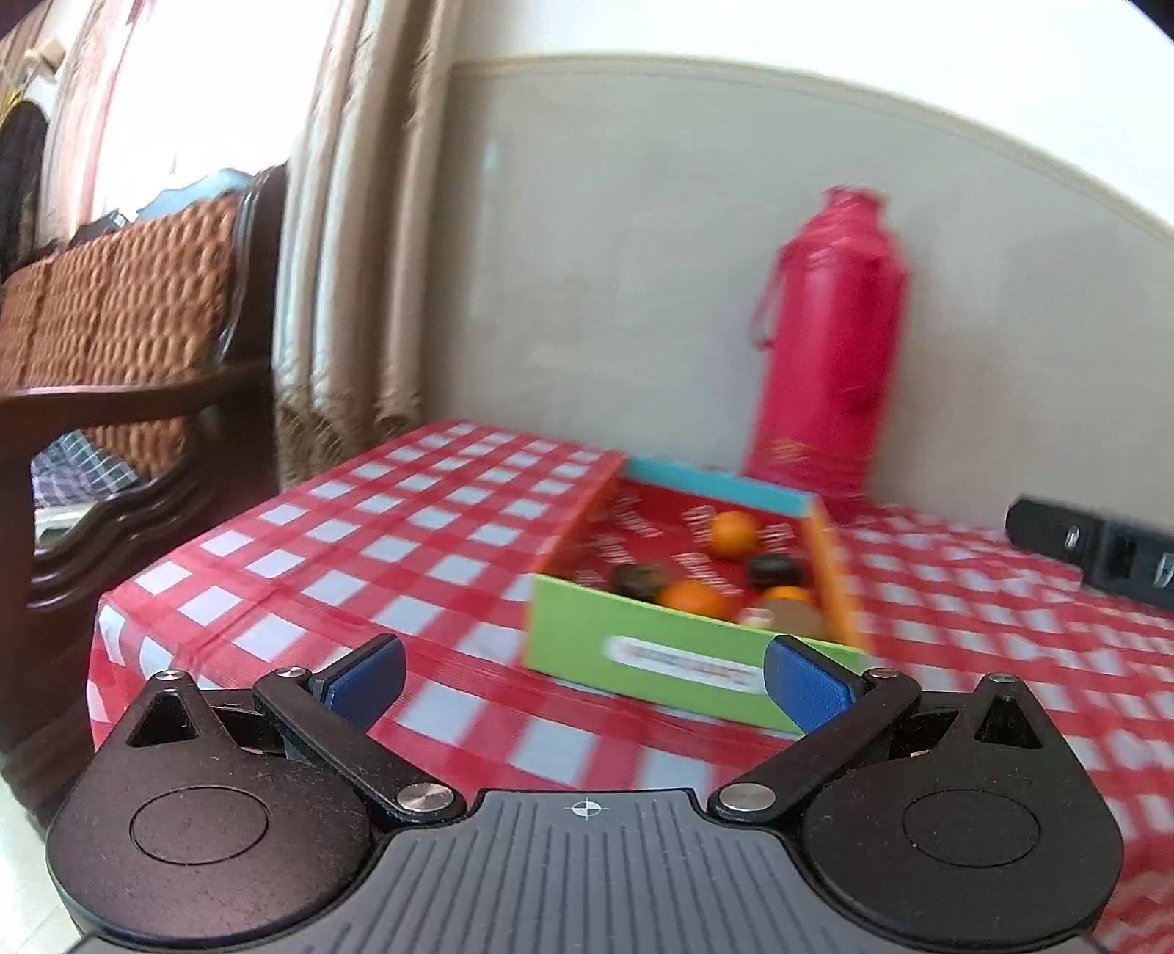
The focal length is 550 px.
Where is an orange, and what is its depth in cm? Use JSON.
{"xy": [731, 531], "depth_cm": 41.9}
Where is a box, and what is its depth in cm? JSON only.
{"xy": [593, 637], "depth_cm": 25.7}
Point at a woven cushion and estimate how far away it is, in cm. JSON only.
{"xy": [161, 319], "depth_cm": 66.0}
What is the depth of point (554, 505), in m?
0.493
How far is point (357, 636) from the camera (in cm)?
27.7
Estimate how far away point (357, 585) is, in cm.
32.5
